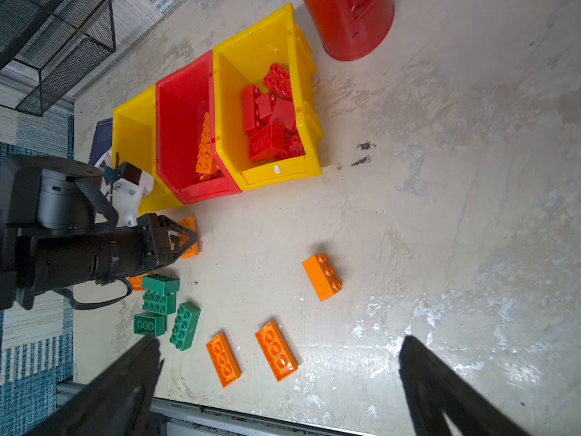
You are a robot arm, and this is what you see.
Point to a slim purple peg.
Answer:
I can't find the slim purple peg in this picture.
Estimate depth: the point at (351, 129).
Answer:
It's about 31.8 cm away.
